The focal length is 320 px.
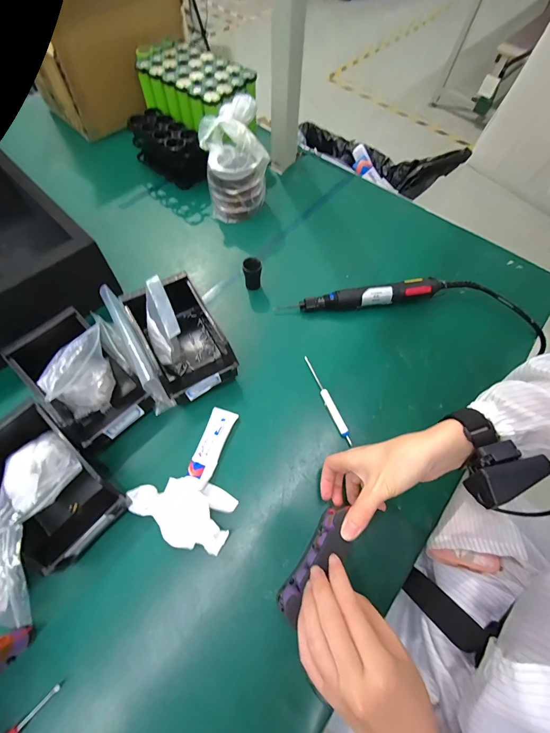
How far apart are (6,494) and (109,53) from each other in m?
0.972

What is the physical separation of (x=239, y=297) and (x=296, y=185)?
1.111 ft

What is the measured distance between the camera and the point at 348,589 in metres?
0.268

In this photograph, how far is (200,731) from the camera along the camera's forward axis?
327 millimetres

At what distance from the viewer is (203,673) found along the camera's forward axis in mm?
345

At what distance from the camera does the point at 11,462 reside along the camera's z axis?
1.213 feet

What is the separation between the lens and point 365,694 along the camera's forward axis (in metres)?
0.227

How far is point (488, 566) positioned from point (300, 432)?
0.271 m

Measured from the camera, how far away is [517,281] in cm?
61.8

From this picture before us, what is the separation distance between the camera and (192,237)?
24.74 inches

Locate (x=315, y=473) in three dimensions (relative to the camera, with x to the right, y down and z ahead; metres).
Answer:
(0.055, 0.144, 0.432)

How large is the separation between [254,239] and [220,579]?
576mm

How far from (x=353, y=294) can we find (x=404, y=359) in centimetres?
13.7

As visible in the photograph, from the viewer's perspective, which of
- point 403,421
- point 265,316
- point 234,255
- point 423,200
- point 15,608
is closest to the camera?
point 15,608

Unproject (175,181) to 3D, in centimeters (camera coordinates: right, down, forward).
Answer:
(-21.2, -39.5, 68.4)

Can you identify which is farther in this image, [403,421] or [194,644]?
[403,421]

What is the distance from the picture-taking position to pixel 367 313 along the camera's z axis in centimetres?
54.6

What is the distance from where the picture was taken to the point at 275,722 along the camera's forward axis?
0.328 meters

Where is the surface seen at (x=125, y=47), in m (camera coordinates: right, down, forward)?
(-0.353, -0.754, 0.755)

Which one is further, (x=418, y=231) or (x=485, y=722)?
(x=418, y=231)

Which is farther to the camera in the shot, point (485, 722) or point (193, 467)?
point (193, 467)

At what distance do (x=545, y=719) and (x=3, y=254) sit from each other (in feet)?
2.771

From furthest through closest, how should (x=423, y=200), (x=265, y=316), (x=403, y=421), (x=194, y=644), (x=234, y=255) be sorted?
(x=423, y=200) → (x=234, y=255) → (x=265, y=316) → (x=403, y=421) → (x=194, y=644)
